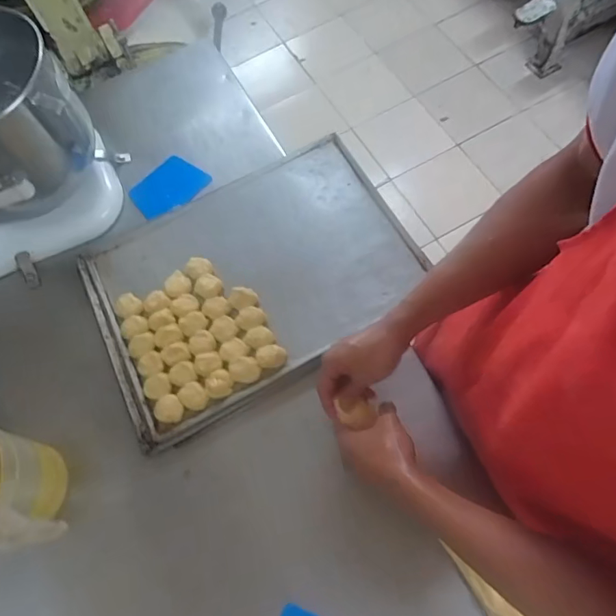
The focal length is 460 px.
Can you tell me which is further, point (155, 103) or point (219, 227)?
point (155, 103)

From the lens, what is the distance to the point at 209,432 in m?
0.633

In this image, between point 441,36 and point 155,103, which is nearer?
point 155,103

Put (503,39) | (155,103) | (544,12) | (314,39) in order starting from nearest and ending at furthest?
1. (155,103)
2. (544,12)
3. (503,39)
4. (314,39)

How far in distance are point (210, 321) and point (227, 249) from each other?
0.126 meters

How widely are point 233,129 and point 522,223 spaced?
550 mm

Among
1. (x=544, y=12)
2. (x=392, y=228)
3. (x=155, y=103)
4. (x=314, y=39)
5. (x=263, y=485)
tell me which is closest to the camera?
(x=263, y=485)

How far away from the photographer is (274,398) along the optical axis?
0.645 metres

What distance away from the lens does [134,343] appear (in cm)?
65.4

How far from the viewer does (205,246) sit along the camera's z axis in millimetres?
723

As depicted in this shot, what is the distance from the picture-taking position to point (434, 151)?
1.733 meters

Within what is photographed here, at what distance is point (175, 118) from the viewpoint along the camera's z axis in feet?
2.790

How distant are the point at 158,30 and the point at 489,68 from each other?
4.527 ft

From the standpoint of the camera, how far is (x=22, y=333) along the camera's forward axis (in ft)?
2.640

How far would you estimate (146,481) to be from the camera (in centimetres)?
60.8

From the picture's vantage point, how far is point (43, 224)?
741 mm

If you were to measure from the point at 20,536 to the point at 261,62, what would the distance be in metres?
2.039

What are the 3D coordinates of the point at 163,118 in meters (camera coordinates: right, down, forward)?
(-0.269, -0.353, 0.847)

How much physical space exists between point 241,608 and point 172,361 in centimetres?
31.7

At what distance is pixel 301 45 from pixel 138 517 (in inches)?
80.37

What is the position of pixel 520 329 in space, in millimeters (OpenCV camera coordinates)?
(185, 19, 396)

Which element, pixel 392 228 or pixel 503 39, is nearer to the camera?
pixel 392 228

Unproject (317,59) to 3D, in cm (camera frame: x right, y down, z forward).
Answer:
(4.0, -108.6, 199.4)
